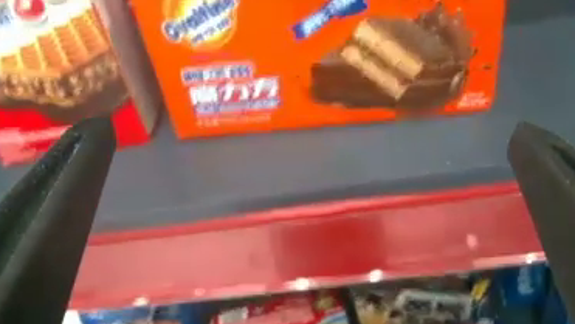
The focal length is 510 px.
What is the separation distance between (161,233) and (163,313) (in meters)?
0.34

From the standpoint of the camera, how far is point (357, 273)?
9.06 inches

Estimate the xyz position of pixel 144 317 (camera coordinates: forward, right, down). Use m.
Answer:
(0.538, -0.153, 0.167)

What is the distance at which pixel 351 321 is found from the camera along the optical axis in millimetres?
561

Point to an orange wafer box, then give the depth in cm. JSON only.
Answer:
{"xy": [316, 19], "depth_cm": 23.0}

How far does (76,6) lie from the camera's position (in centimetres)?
22.4

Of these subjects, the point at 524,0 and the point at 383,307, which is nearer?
the point at 524,0

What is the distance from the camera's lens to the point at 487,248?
225 mm

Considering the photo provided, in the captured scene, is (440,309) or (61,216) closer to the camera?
(61,216)

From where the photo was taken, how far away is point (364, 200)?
22.3 cm

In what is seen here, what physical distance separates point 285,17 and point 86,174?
147 mm

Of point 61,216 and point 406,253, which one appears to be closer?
point 61,216

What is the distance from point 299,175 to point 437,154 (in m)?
0.07

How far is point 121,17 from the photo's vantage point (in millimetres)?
249

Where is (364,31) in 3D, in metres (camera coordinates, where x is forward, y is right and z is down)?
(0.234, 0.035, -0.059)

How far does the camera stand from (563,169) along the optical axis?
0.11m

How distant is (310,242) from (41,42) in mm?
155

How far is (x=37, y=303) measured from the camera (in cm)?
8.5
